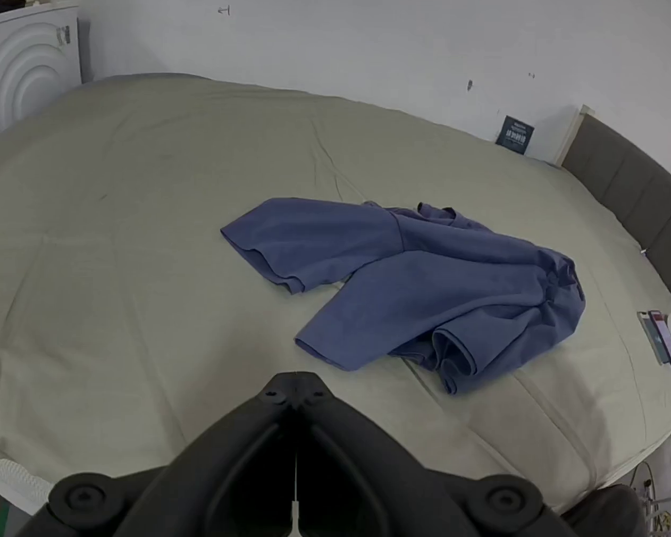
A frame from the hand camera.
Figure out the depth difference between pixel column 68, row 82 and the closer pixel column 402, row 201 Answer: Roughly 19.1 cm.
Looking at this photo, what's the depth of pixel column 411, row 415? Answer: Roughly 24.5 cm.
Estimate how far from the lens pixel column 372, row 10 is. Answer: Roughly 80.3 cm.
Does the camera see pixel column 399, row 24 from a shorter distance than pixel column 307, row 320? Answer yes or no. Answer: No.
What is the depth value of pixel column 493, row 116? Answer: Roughly 108.0 cm.
